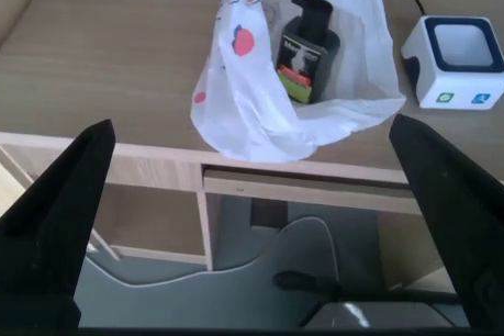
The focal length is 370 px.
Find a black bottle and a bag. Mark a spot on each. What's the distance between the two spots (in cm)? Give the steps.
Black bottle: at (309, 46), depth ≈ 41.3 cm
Bag: at (259, 127), depth ≈ 37.6 cm
Gap in the image plane ≈ 11.2 cm
Depth gap = 41.3 − 37.6 = 3.7 cm
Distance = √(gap in the image plane² + depth gap²) = √(11.2² + 3.7²) = 11.8 cm
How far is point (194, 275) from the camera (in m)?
1.058
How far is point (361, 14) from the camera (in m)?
0.478
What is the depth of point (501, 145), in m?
0.459
